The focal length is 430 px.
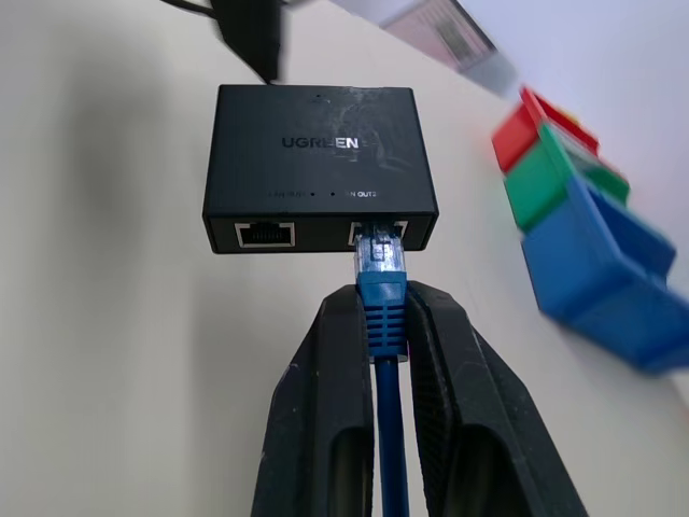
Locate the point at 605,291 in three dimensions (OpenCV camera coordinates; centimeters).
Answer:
(21.1, 2.6, 33.3)

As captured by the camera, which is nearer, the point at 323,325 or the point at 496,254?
the point at 323,325

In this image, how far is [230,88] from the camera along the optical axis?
122 millimetres

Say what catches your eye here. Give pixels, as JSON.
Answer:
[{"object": "blue Ethernet cable", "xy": [383, 308]}]

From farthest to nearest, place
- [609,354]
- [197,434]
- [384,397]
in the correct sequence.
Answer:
[609,354]
[197,434]
[384,397]

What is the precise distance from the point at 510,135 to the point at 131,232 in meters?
0.48

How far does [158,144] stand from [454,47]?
998 millimetres

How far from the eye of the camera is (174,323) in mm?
181

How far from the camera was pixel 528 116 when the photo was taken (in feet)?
1.70

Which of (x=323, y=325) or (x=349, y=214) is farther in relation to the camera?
(x=349, y=214)

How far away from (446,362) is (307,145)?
6.9 cm

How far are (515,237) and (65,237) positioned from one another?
391 millimetres

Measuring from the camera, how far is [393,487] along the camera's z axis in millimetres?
85

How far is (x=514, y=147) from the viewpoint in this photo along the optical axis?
515 millimetres

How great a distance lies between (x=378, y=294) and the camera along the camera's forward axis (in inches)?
3.82

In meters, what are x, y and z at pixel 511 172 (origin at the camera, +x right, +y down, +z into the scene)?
(0.202, -0.099, 0.493)

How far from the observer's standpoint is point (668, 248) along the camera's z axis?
1.454 feet

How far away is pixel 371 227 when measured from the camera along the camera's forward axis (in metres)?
0.11
